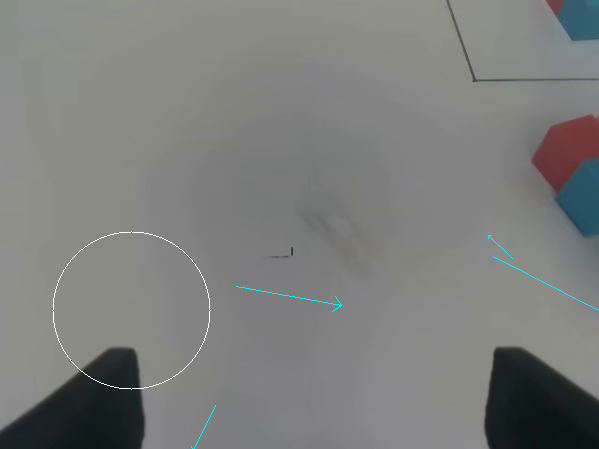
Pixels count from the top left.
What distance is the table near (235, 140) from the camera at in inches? 14.8 inches
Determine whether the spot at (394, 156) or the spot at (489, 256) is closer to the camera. the spot at (489, 256)
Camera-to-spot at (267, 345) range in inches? 11.3 inches
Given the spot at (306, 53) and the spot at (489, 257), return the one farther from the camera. the spot at (306, 53)
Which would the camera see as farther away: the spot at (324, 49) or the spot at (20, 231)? the spot at (324, 49)
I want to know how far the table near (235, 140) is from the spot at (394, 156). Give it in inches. 5.1 inches
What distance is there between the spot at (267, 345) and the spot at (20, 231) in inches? 7.6 inches
